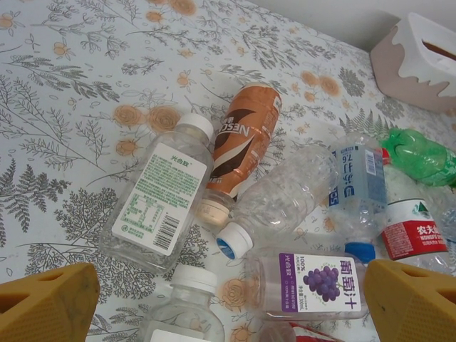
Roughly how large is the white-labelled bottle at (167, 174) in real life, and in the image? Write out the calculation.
Real size: about 15.6 cm
Opposite edges: (132, 263), (192, 114)
Size in pixels = sqrt((192 - 132)^2 + (263 - 114)^2) = 161 px
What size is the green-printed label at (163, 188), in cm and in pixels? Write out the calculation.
Real size: about 9.1 cm
Opposite edges: (139, 244), (180, 152)
Size in pixels = sqrt((180 - 139)^2 + (244 - 152)^2) = 101 px
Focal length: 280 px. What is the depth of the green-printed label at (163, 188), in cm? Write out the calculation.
Distance from the camera = focal length * real size / size in pixels = 280 * 9.1 / 101 = 25.2 cm
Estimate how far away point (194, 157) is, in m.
0.27
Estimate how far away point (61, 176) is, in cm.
26.3
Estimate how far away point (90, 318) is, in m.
0.09
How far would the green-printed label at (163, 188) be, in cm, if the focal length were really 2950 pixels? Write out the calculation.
Distance from the camera = focal length * real size / size in pixels = 2950 * 9.1 / 101 = 265.8 cm
